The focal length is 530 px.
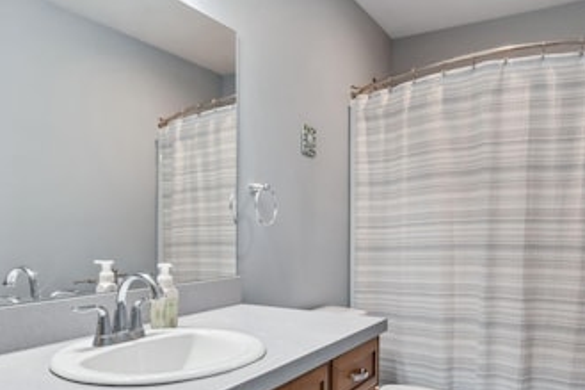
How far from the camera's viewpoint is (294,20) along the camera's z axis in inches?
96.3

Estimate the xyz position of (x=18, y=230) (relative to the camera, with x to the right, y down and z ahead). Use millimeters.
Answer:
(-646, 84, 1176)

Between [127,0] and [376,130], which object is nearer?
[127,0]

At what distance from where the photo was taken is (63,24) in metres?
1.33

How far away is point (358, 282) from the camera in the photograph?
2834 mm

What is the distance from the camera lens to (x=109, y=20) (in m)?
1.47

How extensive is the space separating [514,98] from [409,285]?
0.99 metres

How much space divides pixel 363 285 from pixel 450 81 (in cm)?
110

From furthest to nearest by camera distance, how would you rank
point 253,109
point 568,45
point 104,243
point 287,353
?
point 568,45
point 253,109
point 104,243
point 287,353

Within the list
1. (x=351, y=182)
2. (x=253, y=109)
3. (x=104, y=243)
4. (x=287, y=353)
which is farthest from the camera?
(x=351, y=182)

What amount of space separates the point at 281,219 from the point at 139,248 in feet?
2.82

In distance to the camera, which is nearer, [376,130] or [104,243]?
[104,243]

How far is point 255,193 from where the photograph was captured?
82.0 inches

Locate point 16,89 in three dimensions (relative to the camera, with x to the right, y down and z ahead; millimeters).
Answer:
(-648, -245, 1196)

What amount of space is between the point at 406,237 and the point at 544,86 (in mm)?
901

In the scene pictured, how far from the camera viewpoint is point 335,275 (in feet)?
9.00

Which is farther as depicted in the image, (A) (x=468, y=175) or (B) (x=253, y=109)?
(A) (x=468, y=175)

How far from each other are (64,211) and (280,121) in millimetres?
1169

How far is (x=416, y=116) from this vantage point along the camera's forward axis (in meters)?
2.75

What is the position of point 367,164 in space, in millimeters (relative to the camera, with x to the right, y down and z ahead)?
(388, -153, 2889)

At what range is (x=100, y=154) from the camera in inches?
56.0

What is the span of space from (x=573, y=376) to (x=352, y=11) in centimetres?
215

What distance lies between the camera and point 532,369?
7.93 feet
